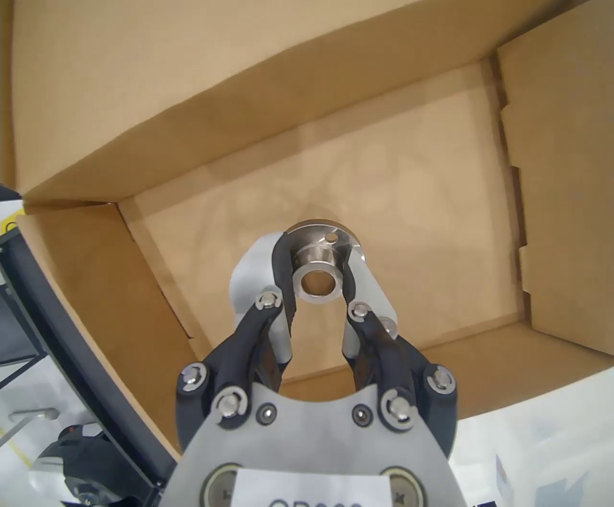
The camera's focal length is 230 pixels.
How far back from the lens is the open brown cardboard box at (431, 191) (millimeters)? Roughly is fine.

Roughly 155 mm.

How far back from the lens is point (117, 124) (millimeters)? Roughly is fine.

Roughly 97 mm.

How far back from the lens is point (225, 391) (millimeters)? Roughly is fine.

Roughly 62 mm.

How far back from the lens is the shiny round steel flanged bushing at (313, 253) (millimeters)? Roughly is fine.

Roughly 129 mm.

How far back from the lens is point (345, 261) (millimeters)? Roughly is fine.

Roughly 123 mm.

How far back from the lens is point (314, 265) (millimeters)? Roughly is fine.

Roughly 127 mm.

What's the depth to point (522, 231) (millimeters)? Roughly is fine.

Roughly 159 mm.

